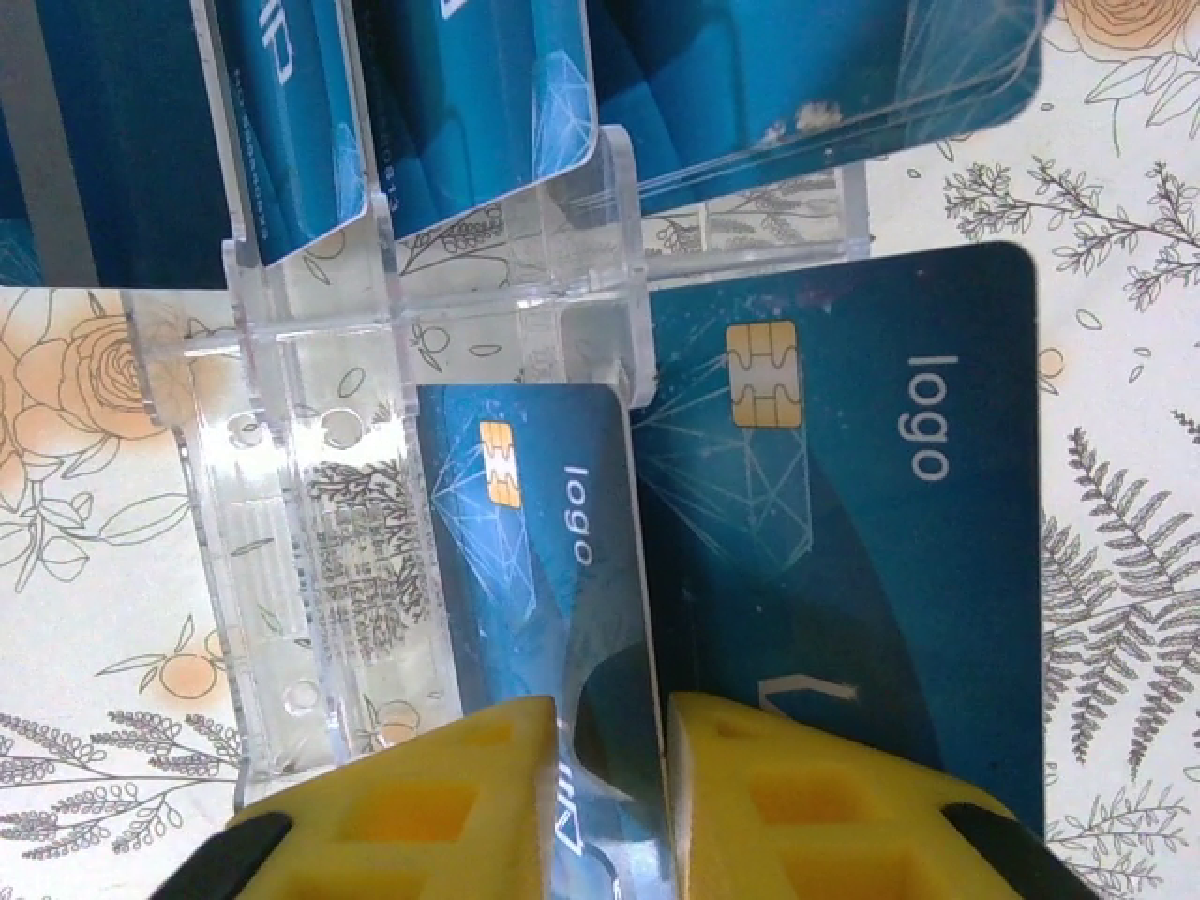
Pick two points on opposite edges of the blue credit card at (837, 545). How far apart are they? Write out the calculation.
True size ≈ 4.8 cm
Endpoints: (832, 266), (841, 734)
Size in pixels = √((841 - 832)² + (734 - 266)²) = 468 px
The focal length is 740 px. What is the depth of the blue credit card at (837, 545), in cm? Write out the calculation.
Distance from the camera = focal length · true size / size in pixels = 740 · 4.8 / 468 = 7.6 cm
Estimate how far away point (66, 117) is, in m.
0.111
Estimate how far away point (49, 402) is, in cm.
15.0
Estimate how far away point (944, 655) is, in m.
0.067
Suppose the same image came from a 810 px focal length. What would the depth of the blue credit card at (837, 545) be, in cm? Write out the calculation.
Distance from the camera = focal length · true size / size in pixels = 810 · 4.8 / 468 = 8.3 cm
